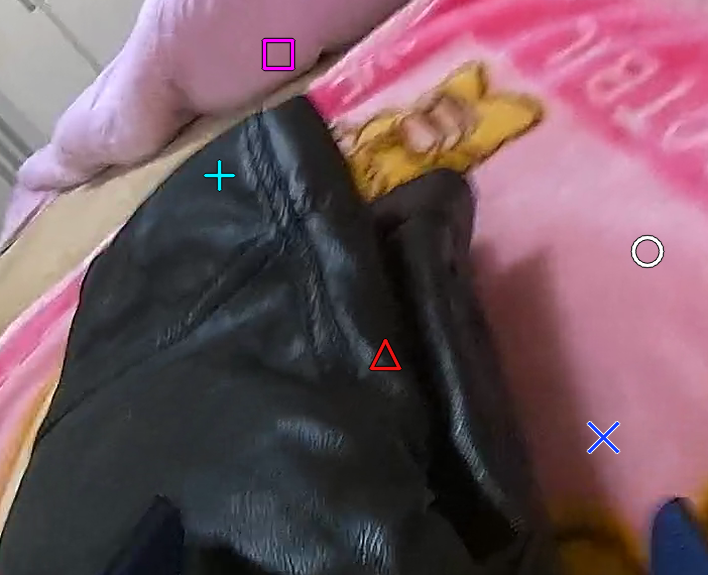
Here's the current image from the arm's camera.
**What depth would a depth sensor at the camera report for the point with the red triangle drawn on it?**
Approximately 16.7 cm.

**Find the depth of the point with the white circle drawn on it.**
22.6 cm or so.

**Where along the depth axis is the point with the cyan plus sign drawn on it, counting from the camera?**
Roughly 25.1 cm.

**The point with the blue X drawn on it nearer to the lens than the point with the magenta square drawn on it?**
yes

